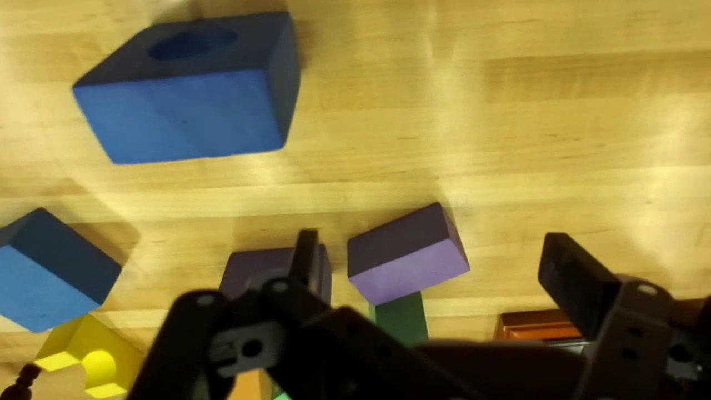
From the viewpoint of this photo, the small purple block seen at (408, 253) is 26.8 centimetres away.
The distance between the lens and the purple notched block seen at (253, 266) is 30.6 centimetres.
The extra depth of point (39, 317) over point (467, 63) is 8.9 centimetres.
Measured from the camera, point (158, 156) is 16.9 centimetres away.
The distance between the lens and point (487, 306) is 36.8 centimetres.
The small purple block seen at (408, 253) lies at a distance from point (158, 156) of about 16.2 centimetres.
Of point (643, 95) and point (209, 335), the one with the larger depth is point (643, 95).
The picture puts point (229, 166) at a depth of 26.8 centimetres.
